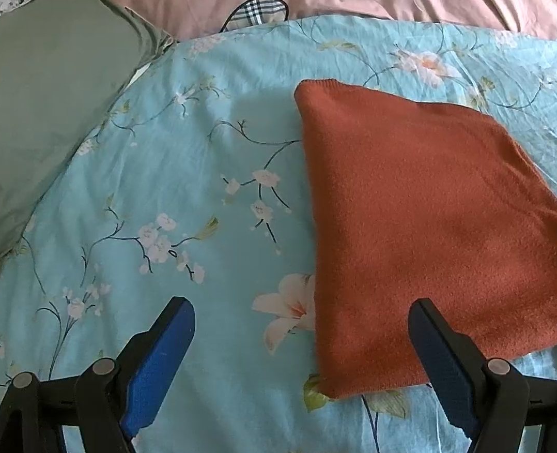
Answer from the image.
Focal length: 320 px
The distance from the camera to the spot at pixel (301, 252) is 25.6cm.
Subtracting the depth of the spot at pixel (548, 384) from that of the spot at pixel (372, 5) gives 41.7cm.
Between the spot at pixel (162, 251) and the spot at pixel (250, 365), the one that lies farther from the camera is the spot at pixel (162, 251).
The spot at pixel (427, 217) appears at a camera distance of 21.6cm.
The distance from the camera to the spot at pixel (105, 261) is 28.1cm.
